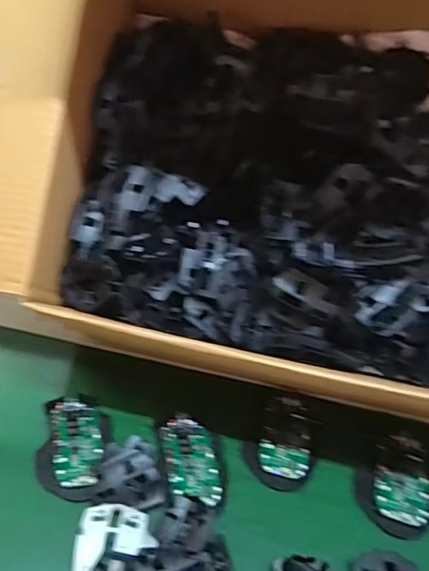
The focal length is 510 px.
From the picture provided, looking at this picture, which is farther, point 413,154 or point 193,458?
point 413,154

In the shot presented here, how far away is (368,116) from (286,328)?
0.729 feet

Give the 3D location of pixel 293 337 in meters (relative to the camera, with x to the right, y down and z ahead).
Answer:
(0.072, 0.050, 0.486)

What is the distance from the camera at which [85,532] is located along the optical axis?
392 mm

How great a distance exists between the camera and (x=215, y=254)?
0.52 metres

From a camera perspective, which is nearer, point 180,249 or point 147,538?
point 147,538

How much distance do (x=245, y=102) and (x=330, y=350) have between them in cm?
25.4

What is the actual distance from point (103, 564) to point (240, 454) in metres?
0.19

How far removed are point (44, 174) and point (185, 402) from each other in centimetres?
45.3

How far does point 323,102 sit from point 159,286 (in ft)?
0.81

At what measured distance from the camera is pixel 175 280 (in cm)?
50.2

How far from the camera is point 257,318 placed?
525 mm

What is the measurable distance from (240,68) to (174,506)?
16.70 inches

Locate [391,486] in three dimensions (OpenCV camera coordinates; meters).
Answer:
(0.167, 0.194, 0.495)

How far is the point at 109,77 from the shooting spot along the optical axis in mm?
533

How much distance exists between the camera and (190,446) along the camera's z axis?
1.630 feet

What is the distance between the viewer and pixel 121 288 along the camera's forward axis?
0.48 meters

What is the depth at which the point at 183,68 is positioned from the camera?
53.8 cm

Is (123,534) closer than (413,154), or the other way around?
(123,534)

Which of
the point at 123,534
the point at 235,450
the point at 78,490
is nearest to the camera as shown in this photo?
the point at 123,534

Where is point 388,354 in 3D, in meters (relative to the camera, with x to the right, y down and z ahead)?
(0.169, 0.071, 0.527)

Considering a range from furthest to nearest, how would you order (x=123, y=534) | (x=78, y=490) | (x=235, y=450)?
(x=235, y=450), (x=78, y=490), (x=123, y=534)

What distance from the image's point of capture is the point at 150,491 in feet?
1.47
